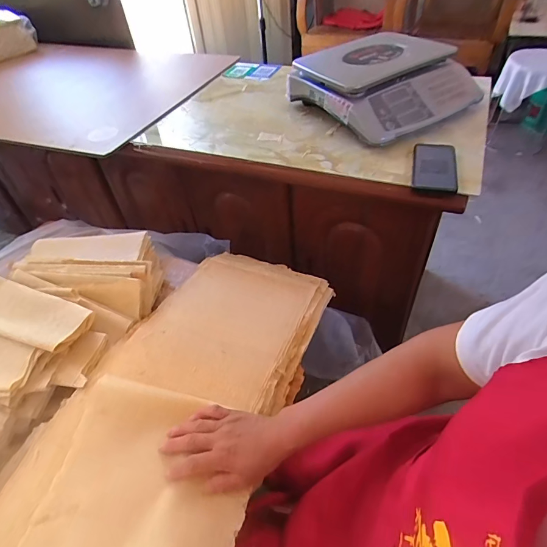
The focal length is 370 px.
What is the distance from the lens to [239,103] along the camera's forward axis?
105.3cm

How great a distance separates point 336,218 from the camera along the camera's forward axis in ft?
2.796

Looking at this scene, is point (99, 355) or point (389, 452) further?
point (99, 355)

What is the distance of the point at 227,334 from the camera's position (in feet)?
2.208

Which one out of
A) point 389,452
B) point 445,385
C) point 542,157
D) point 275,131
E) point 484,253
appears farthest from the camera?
point 542,157

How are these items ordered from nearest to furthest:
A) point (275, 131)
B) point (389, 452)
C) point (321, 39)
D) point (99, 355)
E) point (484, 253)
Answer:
1. point (389, 452)
2. point (99, 355)
3. point (275, 131)
4. point (484, 253)
5. point (321, 39)

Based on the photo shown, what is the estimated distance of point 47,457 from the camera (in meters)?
0.520

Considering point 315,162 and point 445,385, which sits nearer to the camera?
point 445,385

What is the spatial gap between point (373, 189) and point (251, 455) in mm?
527

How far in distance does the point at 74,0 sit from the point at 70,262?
119.3cm

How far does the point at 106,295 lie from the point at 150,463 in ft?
1.114

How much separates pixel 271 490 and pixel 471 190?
59.9cm

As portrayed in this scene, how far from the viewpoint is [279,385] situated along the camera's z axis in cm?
61.3

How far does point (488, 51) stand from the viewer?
1.934m

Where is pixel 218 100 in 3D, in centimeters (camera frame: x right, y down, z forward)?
(-15.8, -50.0, 107.2)

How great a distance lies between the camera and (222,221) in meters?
1.038

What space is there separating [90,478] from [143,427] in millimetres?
87

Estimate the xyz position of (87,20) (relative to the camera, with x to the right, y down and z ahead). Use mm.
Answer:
(-711, -968, 1415)

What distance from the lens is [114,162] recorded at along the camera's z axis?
42.56 inches

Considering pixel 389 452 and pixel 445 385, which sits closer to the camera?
pixel 445 385

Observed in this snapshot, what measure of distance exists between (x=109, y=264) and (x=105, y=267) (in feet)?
0.051

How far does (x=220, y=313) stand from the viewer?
710 millimetres

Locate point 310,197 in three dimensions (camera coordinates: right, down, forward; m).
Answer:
(0.084, -0.169, 0.825)
